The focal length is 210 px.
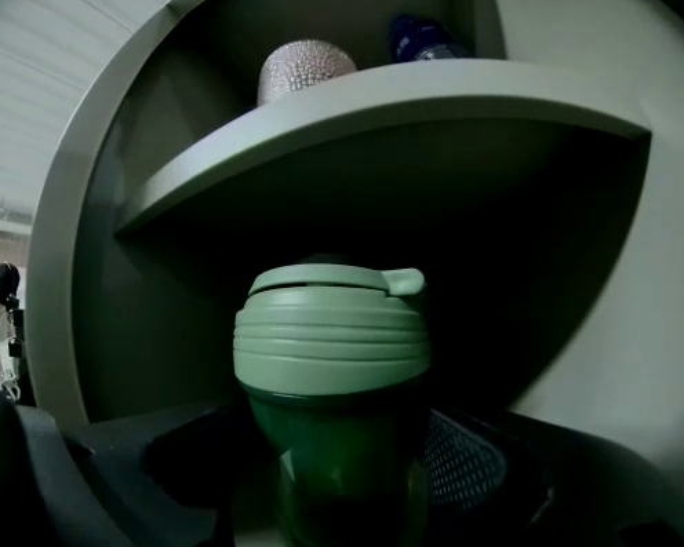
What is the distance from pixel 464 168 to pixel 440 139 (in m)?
0.026

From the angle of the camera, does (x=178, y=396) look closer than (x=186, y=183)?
No

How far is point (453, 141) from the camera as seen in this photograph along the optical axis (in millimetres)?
78

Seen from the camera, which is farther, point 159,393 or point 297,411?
point 159,393

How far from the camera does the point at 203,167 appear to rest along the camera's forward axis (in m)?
0.076

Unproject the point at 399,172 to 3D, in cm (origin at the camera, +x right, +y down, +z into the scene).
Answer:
(2.9, -5.2, 10.2)

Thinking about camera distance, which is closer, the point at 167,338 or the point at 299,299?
the point at 299,299

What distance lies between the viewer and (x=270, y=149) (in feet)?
0.238

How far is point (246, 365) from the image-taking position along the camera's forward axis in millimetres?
63

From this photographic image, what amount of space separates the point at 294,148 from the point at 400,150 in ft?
0.152

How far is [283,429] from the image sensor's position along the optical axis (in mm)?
58

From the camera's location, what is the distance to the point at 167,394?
9.8 cm

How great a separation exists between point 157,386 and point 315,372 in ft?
0.405

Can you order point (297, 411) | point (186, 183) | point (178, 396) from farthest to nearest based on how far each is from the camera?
point (178, 396)
point (186, 183)
point (297, 411)

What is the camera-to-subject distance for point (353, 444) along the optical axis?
0.182 ft

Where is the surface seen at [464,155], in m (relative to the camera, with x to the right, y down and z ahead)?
(0.057, -0.057, 0.086)

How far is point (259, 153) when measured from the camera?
0.074m

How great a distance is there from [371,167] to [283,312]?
0.080 meters

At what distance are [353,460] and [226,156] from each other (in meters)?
0.124

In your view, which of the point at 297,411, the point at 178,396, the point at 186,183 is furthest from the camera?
the point at 178,396

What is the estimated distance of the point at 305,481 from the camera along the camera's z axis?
0.055 metres

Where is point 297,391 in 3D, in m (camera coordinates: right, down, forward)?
(-0.013, 0.034, 0.054)

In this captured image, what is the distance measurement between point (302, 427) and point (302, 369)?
2.2cm
